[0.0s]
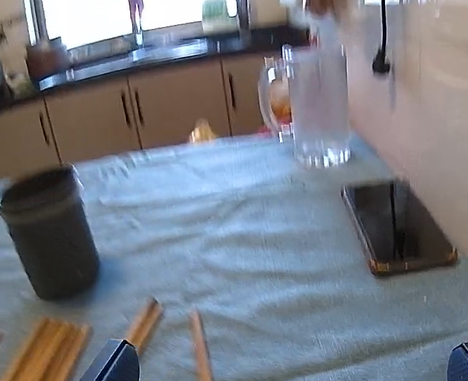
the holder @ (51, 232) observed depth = 328 mm
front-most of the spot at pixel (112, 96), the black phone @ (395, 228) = the black phone @ (395, 228)
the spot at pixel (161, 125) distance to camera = 1610 mm
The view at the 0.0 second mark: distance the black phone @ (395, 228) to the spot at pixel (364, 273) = 66 mm
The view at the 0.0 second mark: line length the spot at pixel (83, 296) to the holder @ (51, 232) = 68 mm
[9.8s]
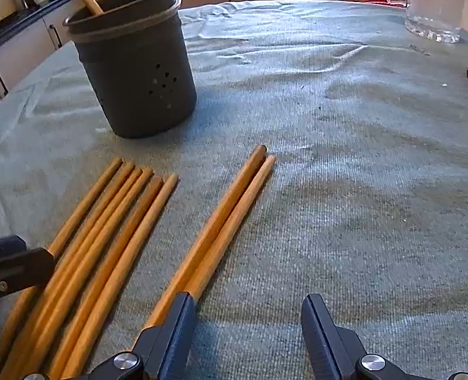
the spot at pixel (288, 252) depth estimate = 145 mm
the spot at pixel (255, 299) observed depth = 132 mm
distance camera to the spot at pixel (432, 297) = 115 mm
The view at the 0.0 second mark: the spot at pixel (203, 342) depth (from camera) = 282 mm
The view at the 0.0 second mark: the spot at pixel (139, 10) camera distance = 1802 mm
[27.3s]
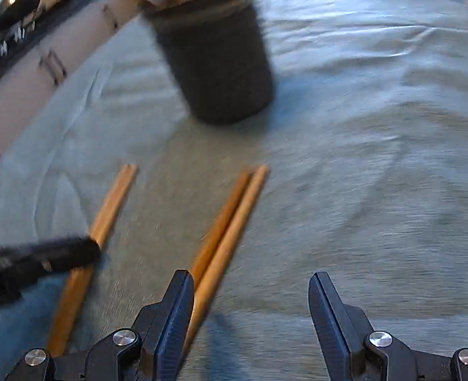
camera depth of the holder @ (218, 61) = 185 mm
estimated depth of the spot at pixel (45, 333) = 158 mm
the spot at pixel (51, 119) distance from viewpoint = 354 mm
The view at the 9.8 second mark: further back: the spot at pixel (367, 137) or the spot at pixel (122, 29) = the spot at pixel (367, 137)
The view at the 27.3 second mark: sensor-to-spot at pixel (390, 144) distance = 170 mm
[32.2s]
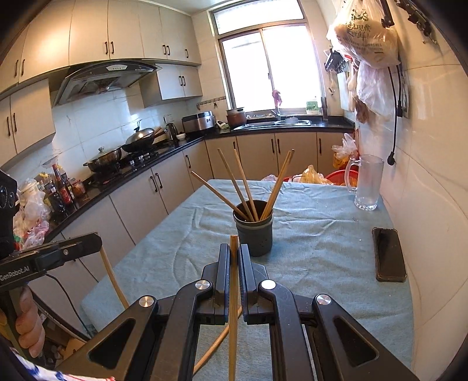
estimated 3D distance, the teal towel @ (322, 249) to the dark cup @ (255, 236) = 160 mm
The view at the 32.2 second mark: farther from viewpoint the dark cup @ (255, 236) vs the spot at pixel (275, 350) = the dark cup @ (255, 236)
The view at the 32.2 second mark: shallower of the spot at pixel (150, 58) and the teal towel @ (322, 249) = the teal towel @ (322, 249)
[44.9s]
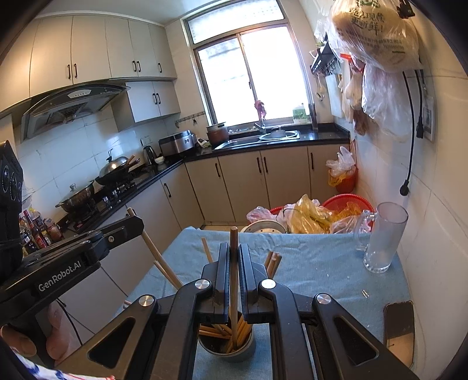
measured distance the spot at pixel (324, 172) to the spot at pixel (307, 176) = 135 mm
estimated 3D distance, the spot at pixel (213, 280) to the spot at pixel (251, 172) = 1407 mm
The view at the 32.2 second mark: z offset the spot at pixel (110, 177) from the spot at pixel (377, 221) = 689 mm
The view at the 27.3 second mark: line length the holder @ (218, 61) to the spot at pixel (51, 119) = 290 mm
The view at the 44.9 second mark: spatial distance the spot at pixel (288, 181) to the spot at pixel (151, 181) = 1061 mm
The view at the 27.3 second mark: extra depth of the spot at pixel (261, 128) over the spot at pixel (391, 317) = 98 mm
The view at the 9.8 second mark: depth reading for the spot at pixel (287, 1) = 439 mm
